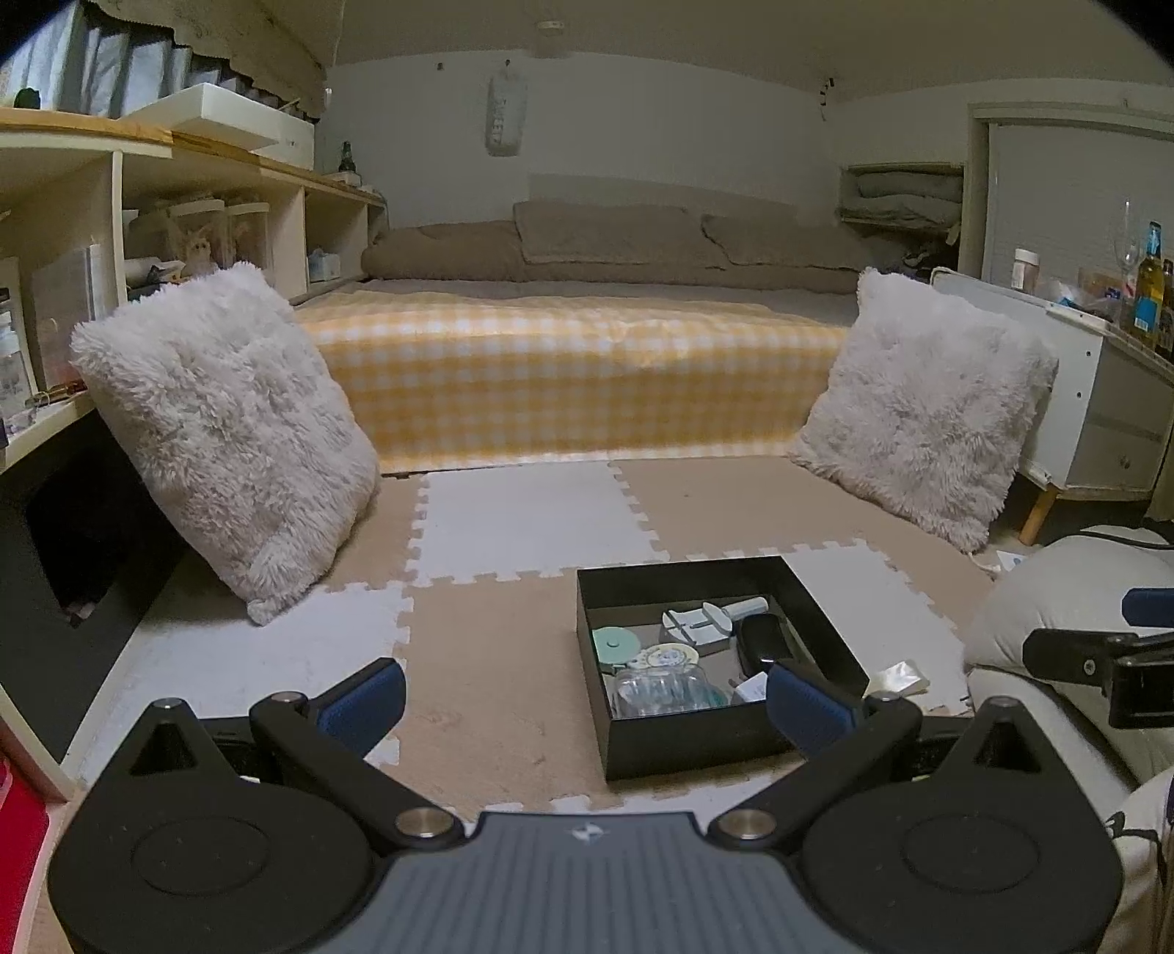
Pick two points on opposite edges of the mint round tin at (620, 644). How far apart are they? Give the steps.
True size ≈ 4.1 cm
Endpoints: (595, 651), (639, 640)
Apparent size = sqrt((639 - 595)^2 + (651 - 640)^2) = 45 px
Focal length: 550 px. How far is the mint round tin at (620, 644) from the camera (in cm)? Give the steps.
Depth = focal length * true size / apparent size = 550 * 4.1 / 45 = 50.1 cm
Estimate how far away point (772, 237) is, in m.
1.882
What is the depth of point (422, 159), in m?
1.671
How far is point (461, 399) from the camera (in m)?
0.755
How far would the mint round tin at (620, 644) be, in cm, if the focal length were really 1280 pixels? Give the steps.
Depth = focal length * true size / apparent size = 1280 * 4.1 / 45 = 116.6 cm
